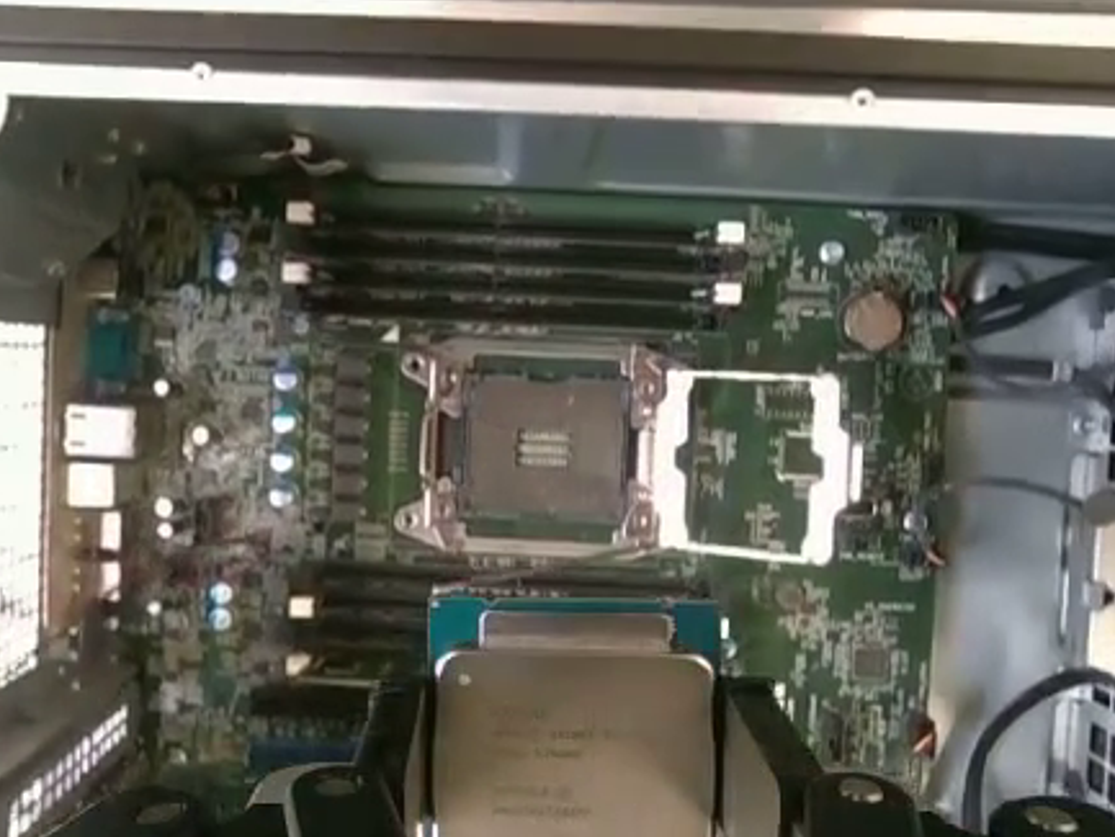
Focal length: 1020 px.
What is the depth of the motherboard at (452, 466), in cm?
36.7
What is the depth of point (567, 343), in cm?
36.3
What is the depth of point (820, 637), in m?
0.369
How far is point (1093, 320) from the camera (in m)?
0.380
